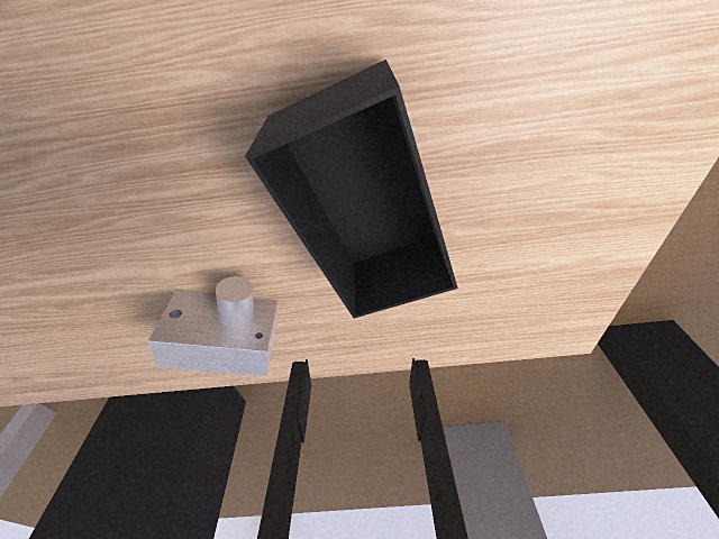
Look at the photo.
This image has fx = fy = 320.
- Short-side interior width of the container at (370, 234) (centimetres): 7 cm
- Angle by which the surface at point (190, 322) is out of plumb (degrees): 0 deg
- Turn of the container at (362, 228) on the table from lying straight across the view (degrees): 68 deg
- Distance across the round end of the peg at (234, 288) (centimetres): 3 cm
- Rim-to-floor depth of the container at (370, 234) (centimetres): 6 cm
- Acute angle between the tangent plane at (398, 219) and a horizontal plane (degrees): 0 deg
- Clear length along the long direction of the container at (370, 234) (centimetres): 13 cm
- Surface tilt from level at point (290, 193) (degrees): 90 deg
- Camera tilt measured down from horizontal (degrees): 48 deg
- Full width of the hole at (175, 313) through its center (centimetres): 1 cm
